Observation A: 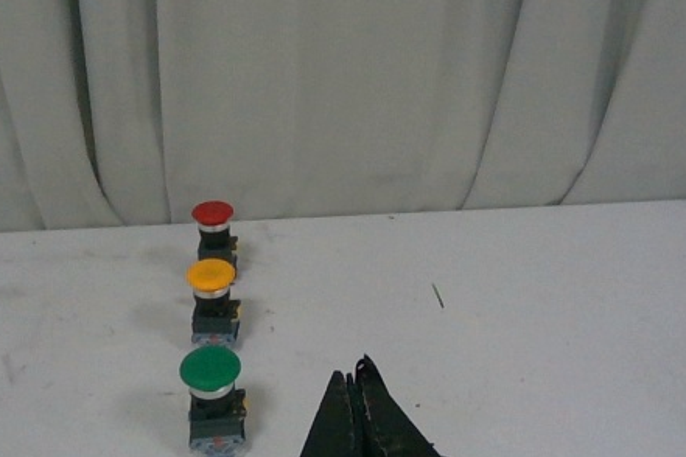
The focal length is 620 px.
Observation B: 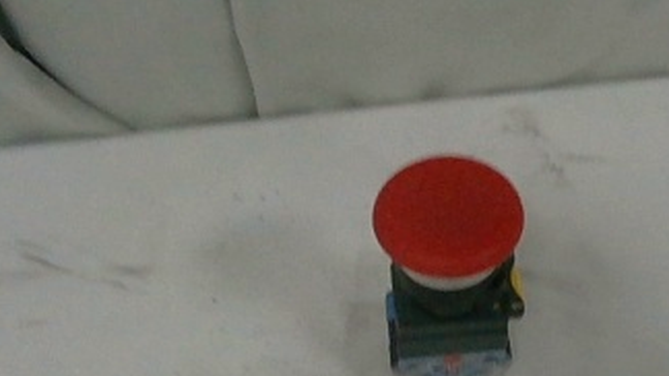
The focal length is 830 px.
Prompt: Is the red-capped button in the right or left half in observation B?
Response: right

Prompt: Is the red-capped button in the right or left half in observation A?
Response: left

